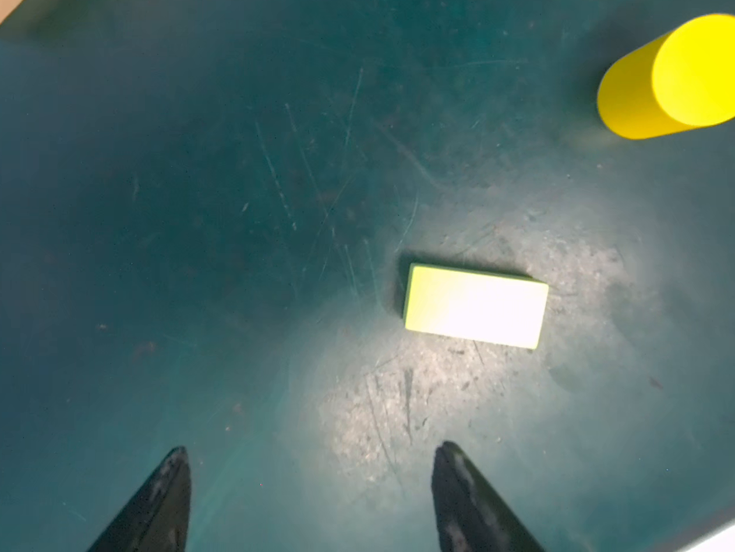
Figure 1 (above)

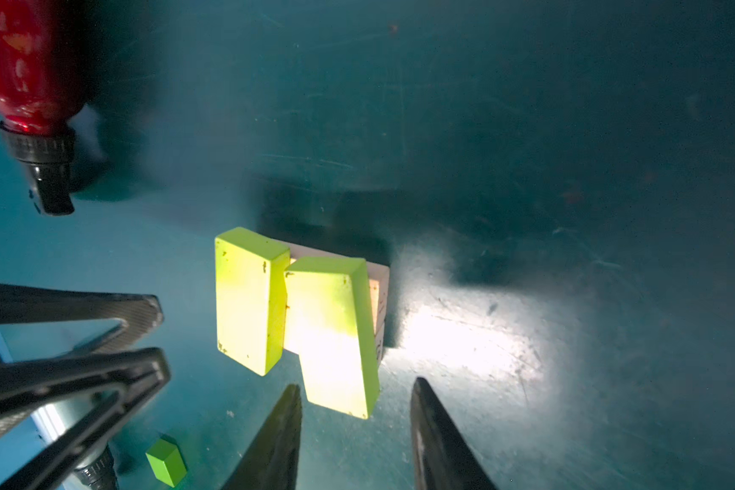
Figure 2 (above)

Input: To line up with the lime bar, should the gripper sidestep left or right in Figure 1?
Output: Right
